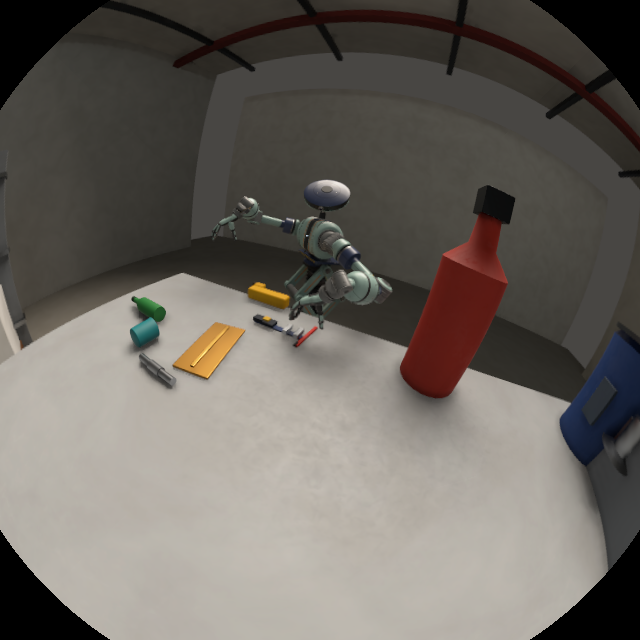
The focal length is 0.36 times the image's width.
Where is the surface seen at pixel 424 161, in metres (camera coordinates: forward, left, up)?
(4.045, -2.400, 3.641)

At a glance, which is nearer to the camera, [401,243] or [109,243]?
[109,243]

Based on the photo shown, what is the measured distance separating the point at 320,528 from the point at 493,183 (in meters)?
6.31

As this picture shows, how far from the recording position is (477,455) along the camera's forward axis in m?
0.50

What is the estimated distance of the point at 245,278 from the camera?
371.0 cm

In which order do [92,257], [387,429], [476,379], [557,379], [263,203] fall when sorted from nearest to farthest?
1. [387,429]
2. [476,379]
3. [557,379]
4. [92,257]
5. [263,203]

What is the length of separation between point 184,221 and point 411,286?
5.77 m

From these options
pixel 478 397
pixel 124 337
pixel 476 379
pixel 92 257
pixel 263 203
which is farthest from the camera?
pixel 263 203

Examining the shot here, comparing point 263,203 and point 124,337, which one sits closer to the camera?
point 124,337

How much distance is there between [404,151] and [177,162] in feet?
17.05

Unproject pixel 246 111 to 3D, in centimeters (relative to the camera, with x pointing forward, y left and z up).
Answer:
(468.3, 221.6, 628.5)

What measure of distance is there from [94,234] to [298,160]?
503.8cm

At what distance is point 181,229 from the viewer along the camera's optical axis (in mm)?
4649

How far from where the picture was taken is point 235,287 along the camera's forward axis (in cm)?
331.9

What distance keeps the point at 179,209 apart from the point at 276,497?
5.93 metres

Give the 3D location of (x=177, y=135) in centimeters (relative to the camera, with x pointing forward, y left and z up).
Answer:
(321.5, 313.2, 405.5)

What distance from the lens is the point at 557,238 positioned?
332.4 cm

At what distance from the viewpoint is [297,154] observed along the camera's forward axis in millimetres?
4933

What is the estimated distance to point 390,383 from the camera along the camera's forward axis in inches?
29.80

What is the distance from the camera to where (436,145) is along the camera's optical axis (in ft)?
12.33

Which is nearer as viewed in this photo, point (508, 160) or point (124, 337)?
point (124, 337)

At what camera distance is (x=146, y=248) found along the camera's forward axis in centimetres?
388.7

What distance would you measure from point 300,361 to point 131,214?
497.5 cm
